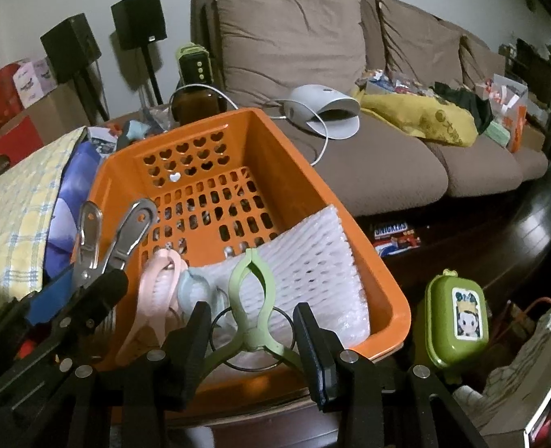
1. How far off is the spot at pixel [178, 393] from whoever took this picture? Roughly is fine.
It's about 6 centimeters away.
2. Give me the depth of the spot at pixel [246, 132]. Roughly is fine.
Approximately 34 centimeters.
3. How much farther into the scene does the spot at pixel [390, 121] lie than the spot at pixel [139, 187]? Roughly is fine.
The spot at pixel [390, 121] sits 32 centimeters further back.
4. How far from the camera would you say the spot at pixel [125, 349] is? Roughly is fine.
Estimated at 16 centimeters.
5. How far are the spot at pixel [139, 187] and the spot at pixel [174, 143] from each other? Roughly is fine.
Just about 9 centimeters.
